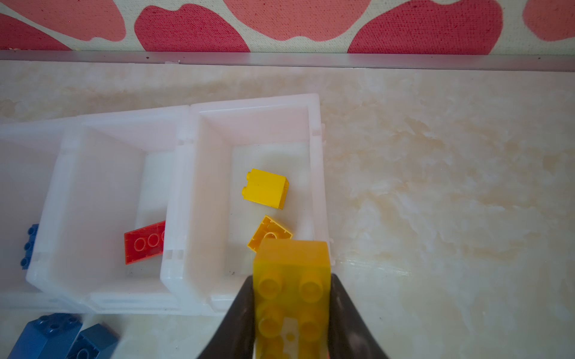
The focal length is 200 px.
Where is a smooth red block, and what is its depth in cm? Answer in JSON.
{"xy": [144, 240], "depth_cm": 21.7}
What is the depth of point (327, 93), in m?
0.268
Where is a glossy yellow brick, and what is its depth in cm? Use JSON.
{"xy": [264, 191], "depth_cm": 20.8}
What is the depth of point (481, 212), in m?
0.213
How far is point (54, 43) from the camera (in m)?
0.336
